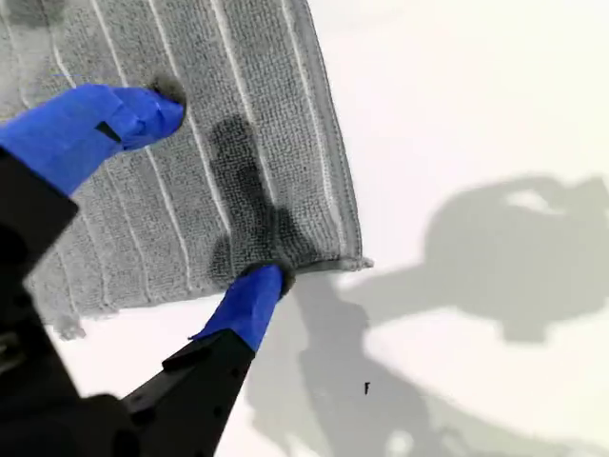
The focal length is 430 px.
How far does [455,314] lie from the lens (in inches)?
6.48

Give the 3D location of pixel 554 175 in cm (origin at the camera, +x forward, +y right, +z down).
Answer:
(14.2, 8.1, -1.7)

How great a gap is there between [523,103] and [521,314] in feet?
0.241

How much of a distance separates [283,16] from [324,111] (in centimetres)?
3.3

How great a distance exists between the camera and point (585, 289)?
0.146 metres

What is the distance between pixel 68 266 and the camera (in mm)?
209

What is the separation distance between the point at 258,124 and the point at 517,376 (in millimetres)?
133

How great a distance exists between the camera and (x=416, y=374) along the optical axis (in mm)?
177

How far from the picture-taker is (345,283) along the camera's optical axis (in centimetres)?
17.7

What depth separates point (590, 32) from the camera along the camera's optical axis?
5.03 inches

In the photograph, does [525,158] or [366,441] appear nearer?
[525,158]

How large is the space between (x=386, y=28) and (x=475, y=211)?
71 mm

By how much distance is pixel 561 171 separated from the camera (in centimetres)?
14.1

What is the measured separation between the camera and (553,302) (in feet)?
0.494

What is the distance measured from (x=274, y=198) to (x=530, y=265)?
93 millimetres

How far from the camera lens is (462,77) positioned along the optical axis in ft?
0.471

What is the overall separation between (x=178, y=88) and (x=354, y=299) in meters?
0.106

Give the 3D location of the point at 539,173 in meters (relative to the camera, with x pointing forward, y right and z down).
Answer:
(0.143, 0.077, -0.018)

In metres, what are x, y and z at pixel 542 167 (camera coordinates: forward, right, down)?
(0.142, 0.077, -0.020)
